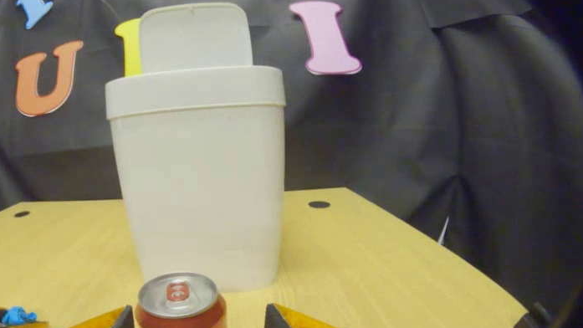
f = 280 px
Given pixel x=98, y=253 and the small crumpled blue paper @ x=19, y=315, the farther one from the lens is pixel x=98, y=253.
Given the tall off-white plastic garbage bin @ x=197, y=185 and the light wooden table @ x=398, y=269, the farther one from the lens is the light wooden table.
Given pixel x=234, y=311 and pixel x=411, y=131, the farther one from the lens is pixel x=411, y=131.
